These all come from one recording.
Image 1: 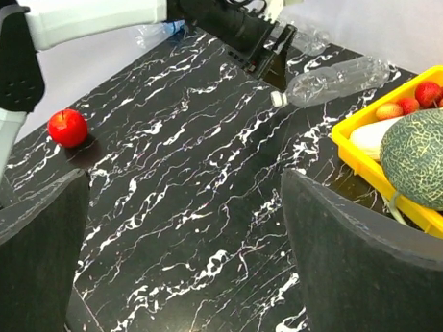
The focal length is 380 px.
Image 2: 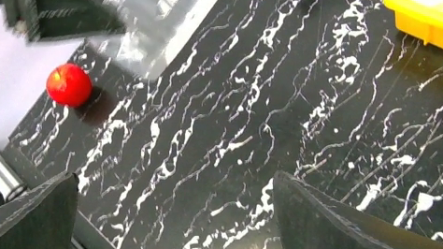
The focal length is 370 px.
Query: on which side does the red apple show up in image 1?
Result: Right.
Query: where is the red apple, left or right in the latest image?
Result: Left.
